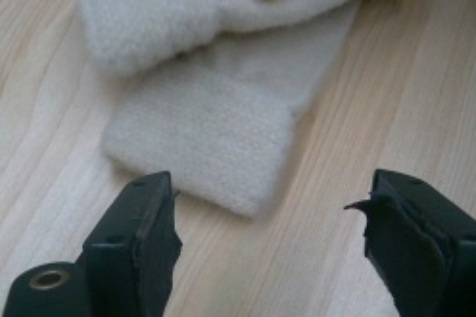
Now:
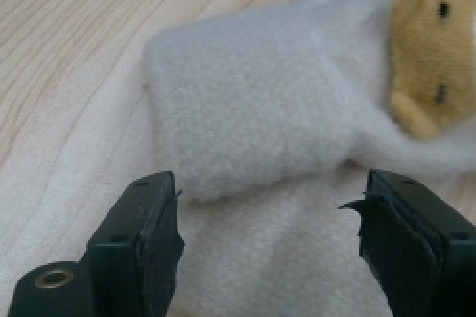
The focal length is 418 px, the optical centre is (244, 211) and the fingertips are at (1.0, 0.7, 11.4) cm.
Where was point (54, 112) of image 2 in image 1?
[30, 64]
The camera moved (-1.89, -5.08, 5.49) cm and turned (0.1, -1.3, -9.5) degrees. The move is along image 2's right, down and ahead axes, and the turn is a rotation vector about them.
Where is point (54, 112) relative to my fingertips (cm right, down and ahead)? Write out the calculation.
In image 1: (30, 64)
Lens distortion: small
Corrected for the turn = (30, 64) rotated by (-0.1, 1.3, 9.5) degrees = (69, 34)
Shift in y = 34 - 112 = -78 px
Pixels from centre = 34 - 211 = -177 px
Depth = (focal length × move down - pixels from centre × move ahead) / shift = (418 × (-5.08) - (-177) × 5.49) / (-78) = (-2123.44 - (-971.73)) / (-78) = -1151.71 / (-78) = 14.8 cm
Right of the camera = (x - centre x) × depth / focal length = (54 - 244) × 14.8 / 418 = -6.7 cm
Down from the camera = (y - centre y) × depth / focal length = (112 - 211) × 14.8 / 418 = -3.5 cm
Offset = (right, down, depth) - fingertips = (-6.7, -3.5, 14.8) - (1.0, 0.7, 11.4) = (-7.7, -4.2, 3.4) cm
Would the fingertips close on that exact spot? no
